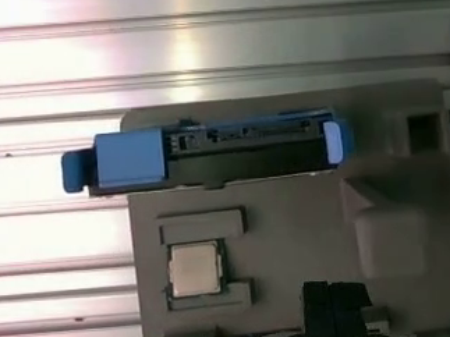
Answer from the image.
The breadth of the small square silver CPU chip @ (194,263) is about 34 mm.
